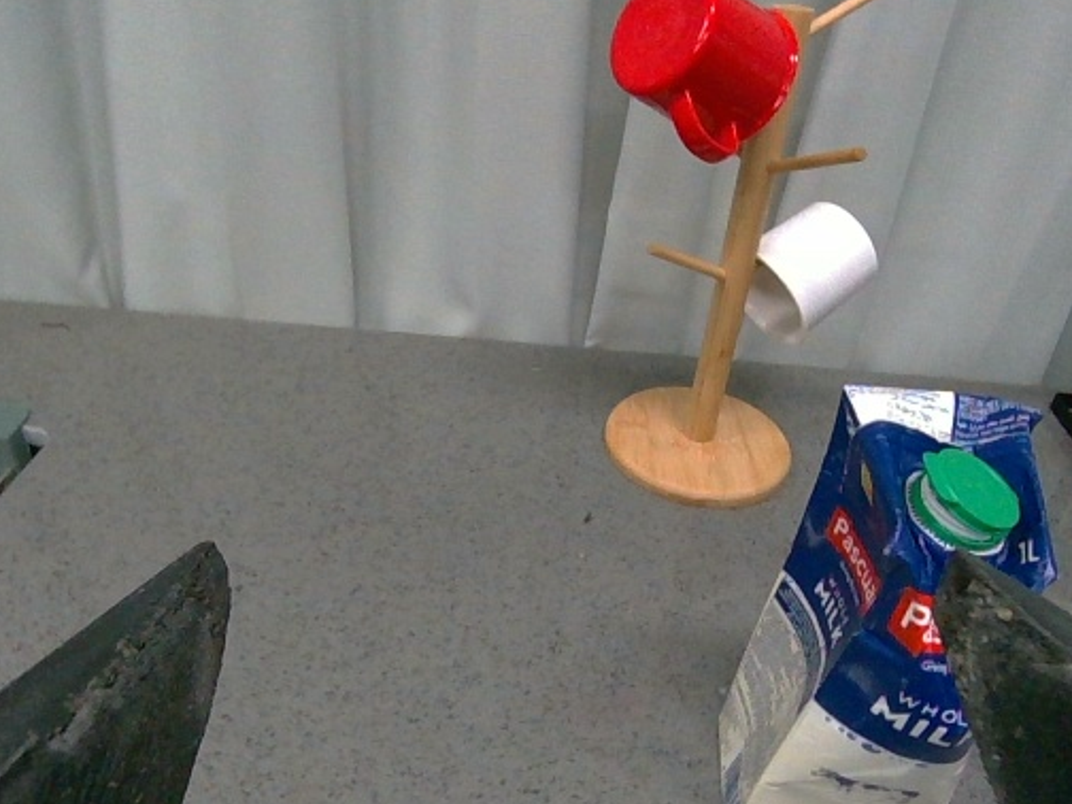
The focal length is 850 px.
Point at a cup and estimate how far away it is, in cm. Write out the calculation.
Position in the image: (713, 58)
Endpoints: (654, 107), (751, 3)
Span in the image = sqrt((751 - 654)**2 + (107 - 3)**2) = 142 px
Physical span ~ 6.6 cm
Depth = focal length * physical span / span in the image = 850 * 6.6 / 142 = 39.5 cm
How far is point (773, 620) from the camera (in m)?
0.360
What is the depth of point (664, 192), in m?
0.635
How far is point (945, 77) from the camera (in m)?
0.595
